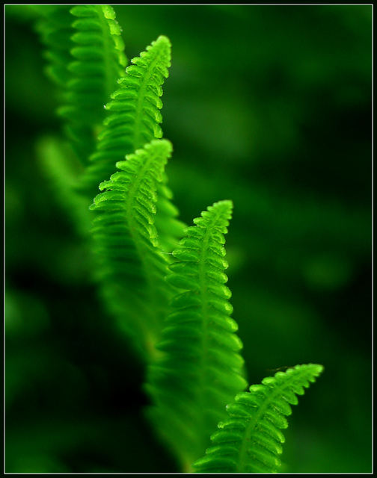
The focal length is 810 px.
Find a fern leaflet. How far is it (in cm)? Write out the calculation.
Pixel: (197, 342)
Edges: (184, 467), (215, 203)
Apparent size = sqrt((215 - 184)^2 + (467 - 203)^2) = 266 px
Real size: about 5.5 cm
Depth = focal length * real size / apparent size = 810 * 5.5 / 266 = 16.7 cm
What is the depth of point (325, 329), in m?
0.248
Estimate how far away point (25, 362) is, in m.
0.217
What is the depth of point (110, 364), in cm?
21.8
